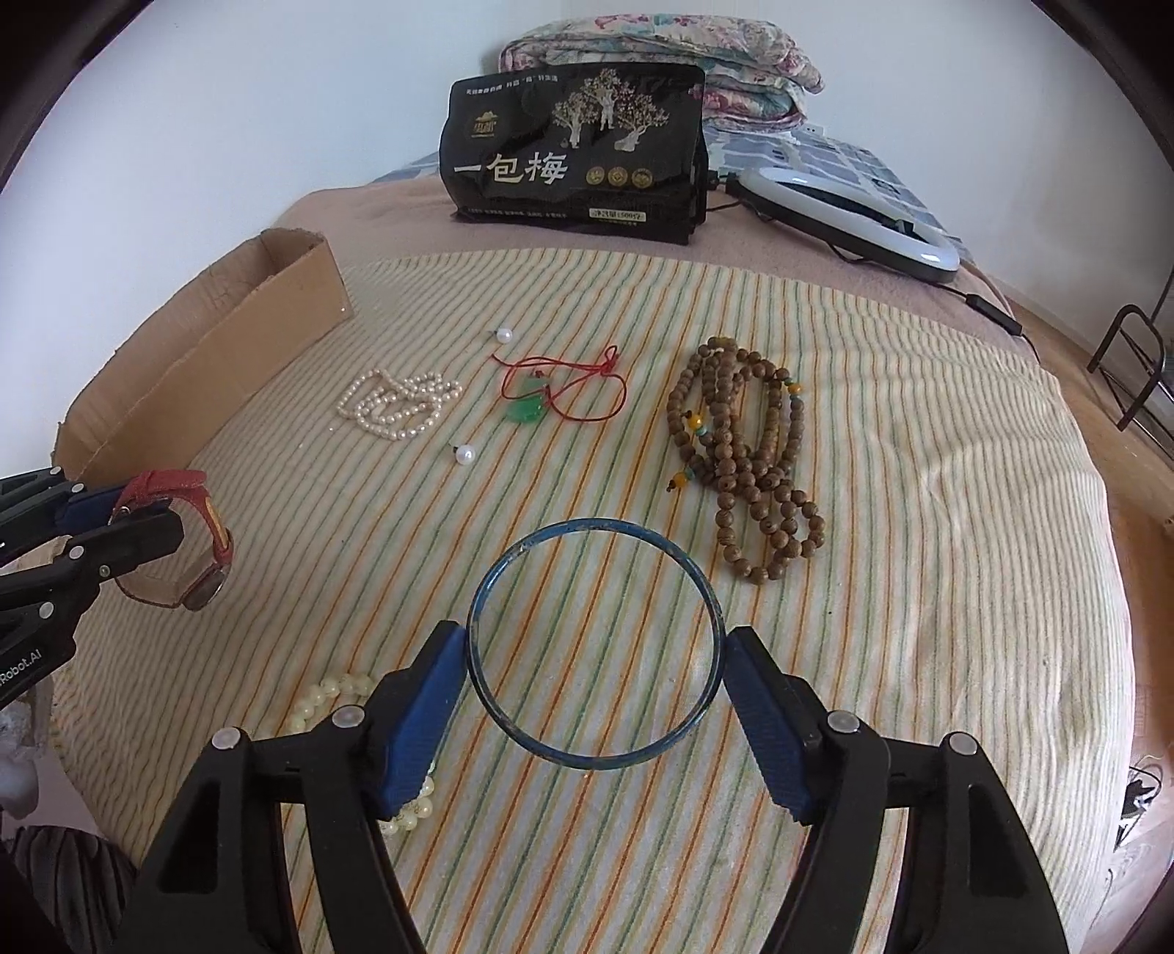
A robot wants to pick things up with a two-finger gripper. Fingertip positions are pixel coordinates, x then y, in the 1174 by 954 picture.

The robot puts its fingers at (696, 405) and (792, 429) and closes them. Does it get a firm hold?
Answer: Yes

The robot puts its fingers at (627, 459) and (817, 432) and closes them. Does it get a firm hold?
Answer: Yes

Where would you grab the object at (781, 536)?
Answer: [[632, 427], [814, 440]]

